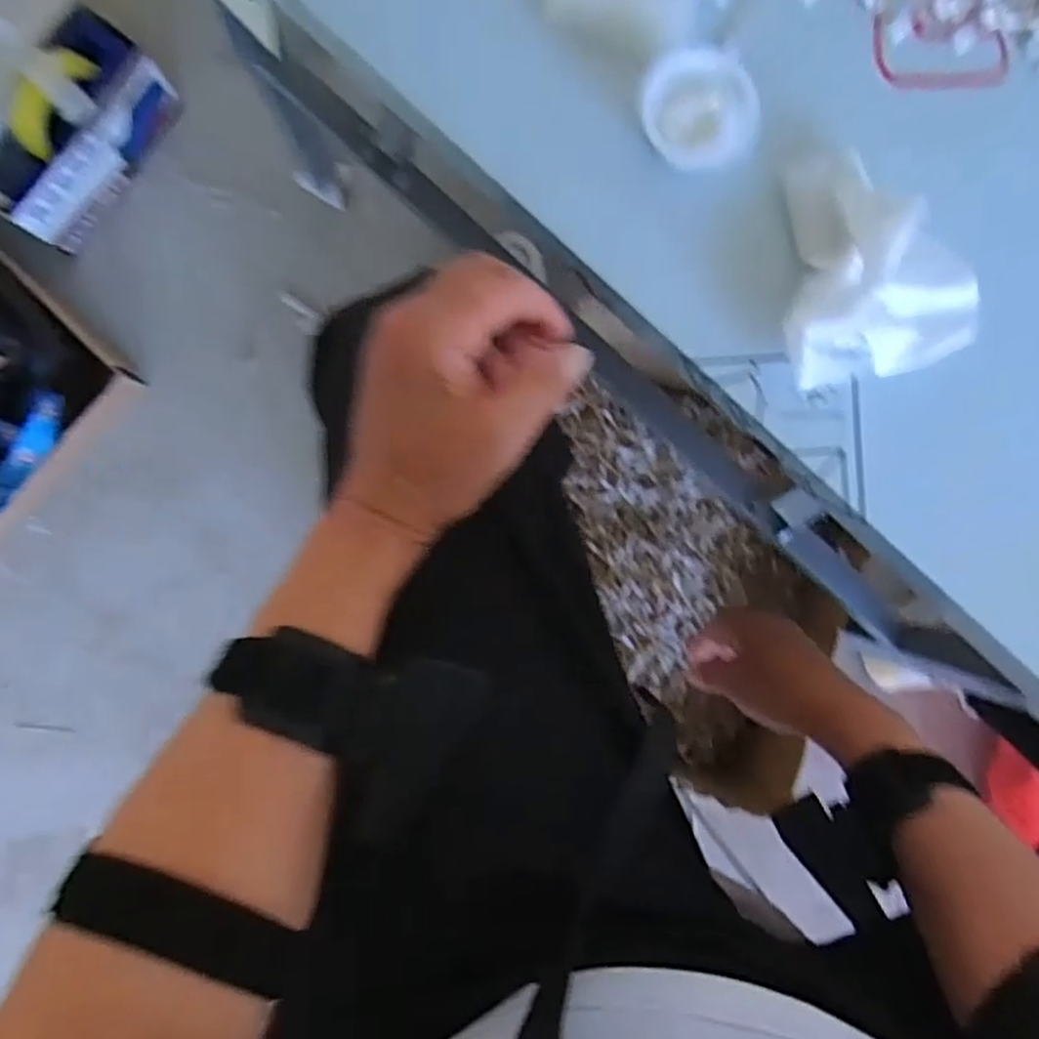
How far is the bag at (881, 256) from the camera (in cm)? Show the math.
Opposite edges: (846, 150), (846, 383)
Actual size ≈ 11.4 cm
Apparent size = 383 - 150 = 233 px
Focal length ≈ 760 px
Distance = focal length * actual size / apparent size = 760 * 11.4 / 233 = 37.2 cm
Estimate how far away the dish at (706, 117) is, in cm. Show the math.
Opposite edges: (697, 46), (697, 172)
Actual size ≈ 6.1 cm
Apparent size = 172 - 46 = 126 px
Distance = focal length * actual size / apparent size = 760 * 6.1 / 126 = 36.8 cm
